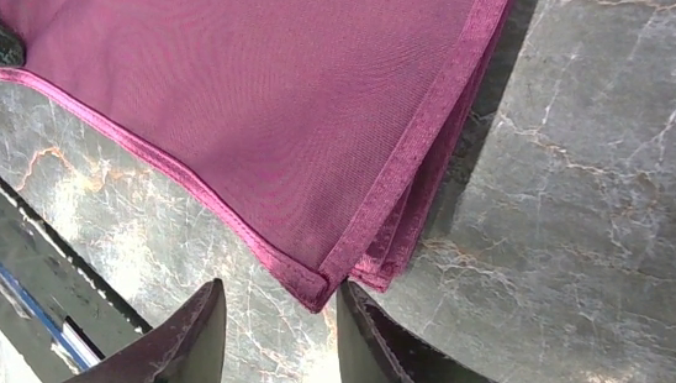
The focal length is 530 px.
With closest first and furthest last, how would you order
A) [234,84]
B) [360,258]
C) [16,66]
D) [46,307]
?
[360,258] < [234,84] < [16,66] < [46,307]

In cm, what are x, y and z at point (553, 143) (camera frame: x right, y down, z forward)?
(5.3, -1.1, 13.8)

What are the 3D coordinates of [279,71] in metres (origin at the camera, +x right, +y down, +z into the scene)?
(-0.019, -0.039, 0.175)

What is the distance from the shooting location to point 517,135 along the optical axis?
142 millimetres

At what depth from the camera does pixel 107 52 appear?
0.733 feet

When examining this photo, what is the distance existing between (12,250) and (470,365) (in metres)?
0.302

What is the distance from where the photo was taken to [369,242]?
0.506ft

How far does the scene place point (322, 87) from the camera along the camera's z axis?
0.167 m

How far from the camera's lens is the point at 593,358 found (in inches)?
5.57

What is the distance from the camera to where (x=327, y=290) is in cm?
16.2

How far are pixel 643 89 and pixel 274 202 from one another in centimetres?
10.9

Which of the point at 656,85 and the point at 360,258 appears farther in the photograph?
the point at 360,258

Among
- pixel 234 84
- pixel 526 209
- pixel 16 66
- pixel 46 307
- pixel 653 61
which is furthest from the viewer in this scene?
pixel 46 307

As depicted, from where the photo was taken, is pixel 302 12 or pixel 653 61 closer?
pixel 653 61

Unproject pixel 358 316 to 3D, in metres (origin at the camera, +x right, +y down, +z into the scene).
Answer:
(0.004, 0.027, 0.112)

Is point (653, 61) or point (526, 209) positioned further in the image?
point (526, 209)

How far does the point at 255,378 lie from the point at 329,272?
0.082 meters

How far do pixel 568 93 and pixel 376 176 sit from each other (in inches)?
2.05

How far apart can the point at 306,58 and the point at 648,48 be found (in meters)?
0.089

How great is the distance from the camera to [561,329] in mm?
145

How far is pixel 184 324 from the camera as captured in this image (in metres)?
0.104

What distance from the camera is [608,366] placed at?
0.458 ft

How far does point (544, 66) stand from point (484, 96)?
0.052ft
